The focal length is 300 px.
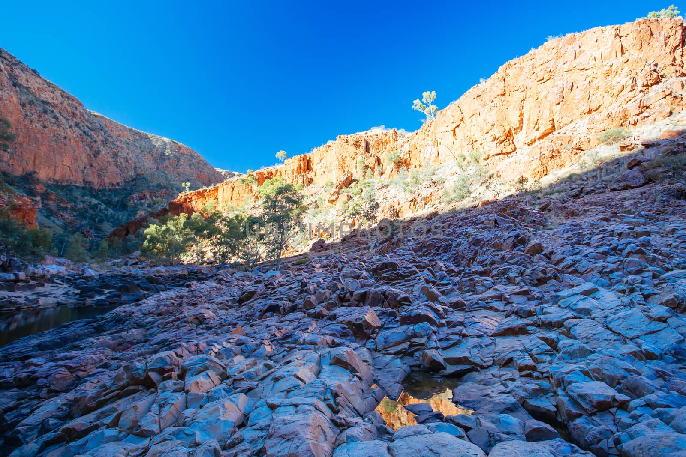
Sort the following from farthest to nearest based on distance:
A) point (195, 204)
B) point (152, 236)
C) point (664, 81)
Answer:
point (195, 204)
point (152, 236)
point (664, 81)

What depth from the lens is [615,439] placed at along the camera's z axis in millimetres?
2490

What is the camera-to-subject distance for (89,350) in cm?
727

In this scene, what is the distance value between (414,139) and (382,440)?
131ft

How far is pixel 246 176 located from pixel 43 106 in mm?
40071

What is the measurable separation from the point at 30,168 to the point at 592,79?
76531mm

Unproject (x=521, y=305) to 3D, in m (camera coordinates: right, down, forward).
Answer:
(3.42, 1.47, 5.66)

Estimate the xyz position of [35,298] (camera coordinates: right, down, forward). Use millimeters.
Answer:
(-17568, 4021, 16875)

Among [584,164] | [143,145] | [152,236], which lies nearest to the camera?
[584,164]

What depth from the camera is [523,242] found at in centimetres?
898

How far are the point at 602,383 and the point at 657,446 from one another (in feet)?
3.08

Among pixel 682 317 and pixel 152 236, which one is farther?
pixel 152 236

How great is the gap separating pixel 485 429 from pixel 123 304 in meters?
20.0

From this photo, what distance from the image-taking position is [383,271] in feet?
30.3

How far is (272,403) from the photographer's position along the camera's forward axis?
3287mm

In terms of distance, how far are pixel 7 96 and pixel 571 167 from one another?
2966 inches

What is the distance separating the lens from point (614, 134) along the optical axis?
61.1 ft

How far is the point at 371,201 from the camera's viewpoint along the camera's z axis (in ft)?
77.1

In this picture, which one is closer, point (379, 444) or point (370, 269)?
point (379, 444)

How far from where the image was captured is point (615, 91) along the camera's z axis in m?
22.3

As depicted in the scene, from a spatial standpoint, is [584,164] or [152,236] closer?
[584,164]

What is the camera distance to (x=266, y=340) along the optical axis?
5.78m

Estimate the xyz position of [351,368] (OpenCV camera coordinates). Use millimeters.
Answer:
(120, 2022, 4242)
